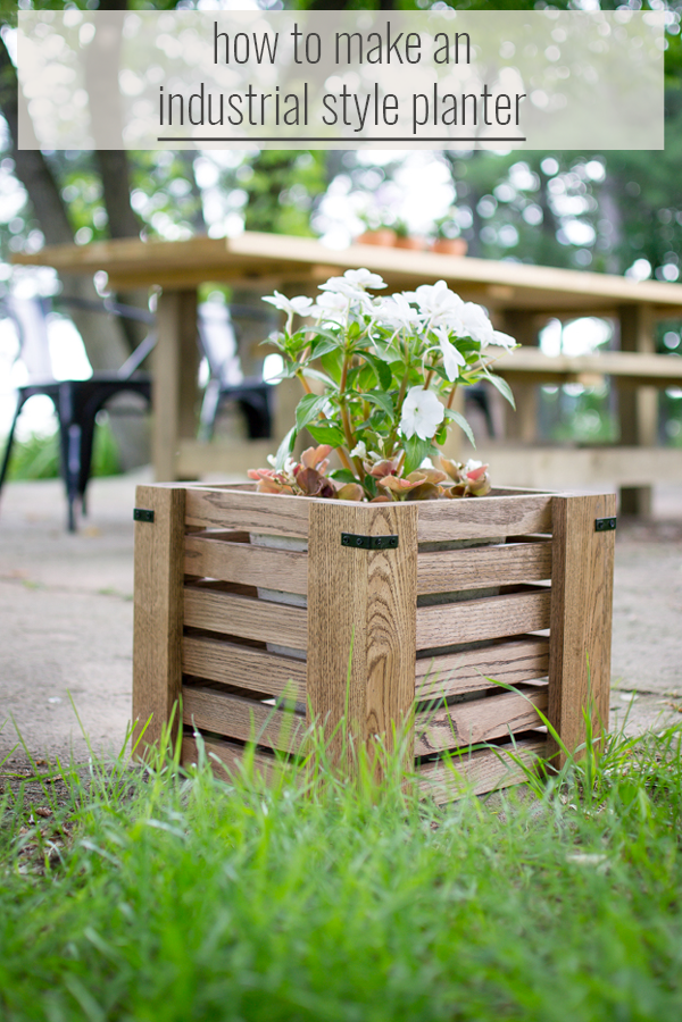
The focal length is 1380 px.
The table leg @ column 637, row 403 lies at roughly fourteen feet from the camera.
The vertical wood post @ column 158, row 611 appears at a camera distance of six feet.
Looking through the camera, the black metal chair @ column 231, row 371 is about fifteen feet away.
Of the two, the point at column 168, row 291 and the point at column 381, row 606, the farther is the point at column 168, row 291.
